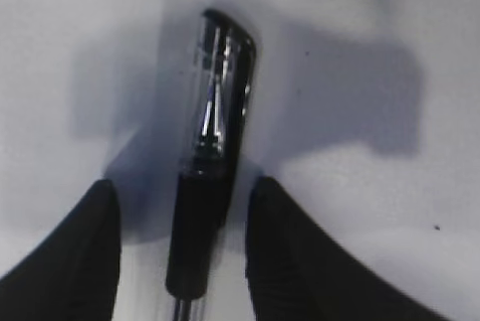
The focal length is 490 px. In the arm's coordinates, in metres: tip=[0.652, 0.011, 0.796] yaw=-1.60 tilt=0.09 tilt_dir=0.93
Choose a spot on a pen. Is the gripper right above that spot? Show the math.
Pen: at (213, 140)
Going straight down, the gripper lands at: (179, 193)
Offset right in the image ≈ 0.008 m
Offset up in the image ≈ 0.017 m
Image right, in the arm's axes = (cos(yaw), sin(yaw)) = (cos(-1.60), sin(-1.60)) = (-0.029, -1.000)
Image up, in the arm's axes = (-sin(yaw), cos(yaw)) = (1.000, -0.029)
Move = offset right × image right + offset up × image up = 0.008 × (-0.029, -1.000) + 0.017 × (1.000, -0.029) = (0.017, -0.008) m
New position = tip + move = (0.652, 0.011) + (0.017, -0.008) = (0.669, 0.003) m
Length of the move = √(0.017² + (-0.008)²) = 0.019 m
Lined up (within 0.02 m)? 0.019 < 0.02, so yes
